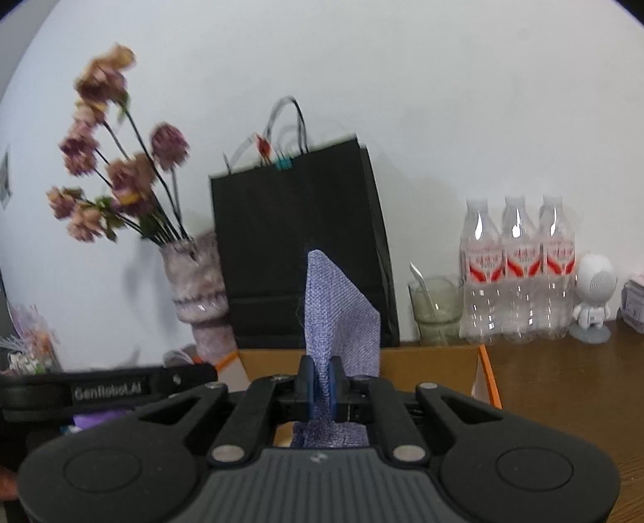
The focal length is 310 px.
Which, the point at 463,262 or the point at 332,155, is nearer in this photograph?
the point at 332,155

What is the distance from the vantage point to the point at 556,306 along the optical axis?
38.0 centimetres

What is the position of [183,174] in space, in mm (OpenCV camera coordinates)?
(-296, -192, 601)

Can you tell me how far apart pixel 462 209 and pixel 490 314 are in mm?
169

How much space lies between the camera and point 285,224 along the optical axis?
0.43 meters

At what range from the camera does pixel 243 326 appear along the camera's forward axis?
18.89 inches

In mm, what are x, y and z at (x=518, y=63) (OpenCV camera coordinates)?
(318, -335, 350)

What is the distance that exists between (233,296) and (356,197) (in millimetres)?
248

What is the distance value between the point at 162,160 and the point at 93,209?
176mm

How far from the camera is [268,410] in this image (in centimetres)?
7.3

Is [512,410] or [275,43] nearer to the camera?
[512,410]

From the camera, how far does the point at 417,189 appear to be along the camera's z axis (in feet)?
1.52

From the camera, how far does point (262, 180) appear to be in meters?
0.44

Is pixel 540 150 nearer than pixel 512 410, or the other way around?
pixel 512 410

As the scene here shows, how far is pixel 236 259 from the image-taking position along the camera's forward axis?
46.4 centimetres

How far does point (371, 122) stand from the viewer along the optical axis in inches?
18.16

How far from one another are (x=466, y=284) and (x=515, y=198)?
0.15m
